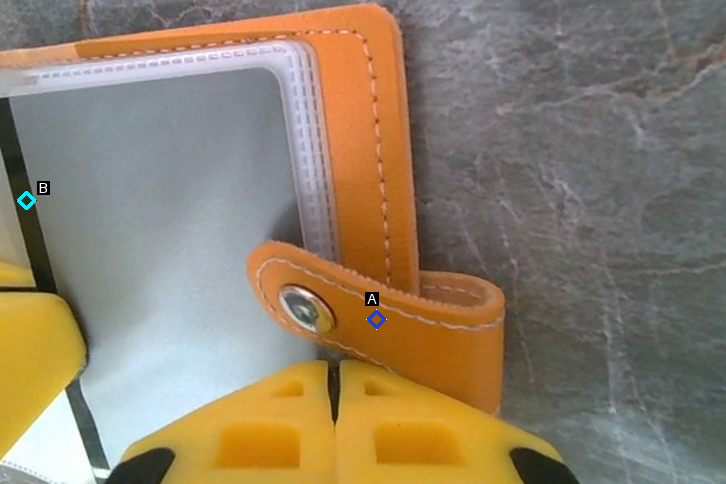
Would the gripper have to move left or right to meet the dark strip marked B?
For the dark strip marked B, it's left.
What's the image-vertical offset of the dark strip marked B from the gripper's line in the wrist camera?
Moving 25 millimetres up aligns it.
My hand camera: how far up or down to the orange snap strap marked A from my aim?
About 21 millimetres up.
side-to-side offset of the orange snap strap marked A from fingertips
For the orange snap strap marked A: 5 millimetres to the right.
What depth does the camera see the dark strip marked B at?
101 millimetres, roughly.
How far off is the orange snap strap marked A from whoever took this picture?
77 millimetres from the camera.
